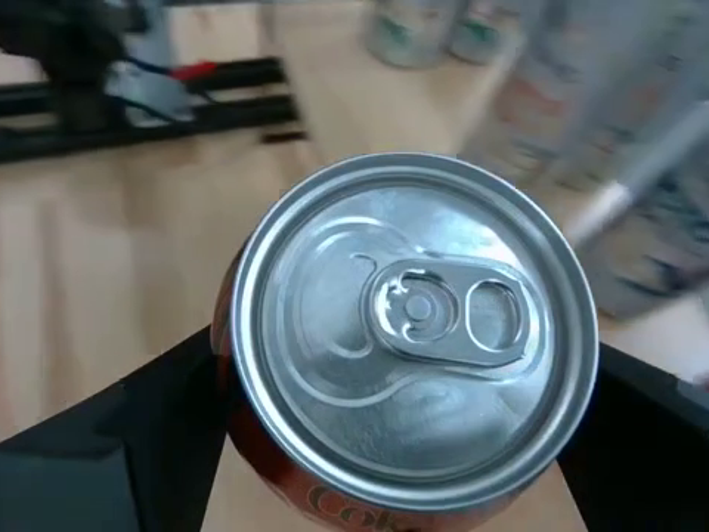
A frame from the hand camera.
- Check whether the red can at [411, 319] lies at a greater depth than the surface at [120, 52].
- Nope.
- farther from camera: the surface at [706, 260] or the surface at [98, 90]?
- The surface at [98, 90].
- Is the surface at [201, 197] more in the foreground than the surface at [247, 435]?
- Nope.
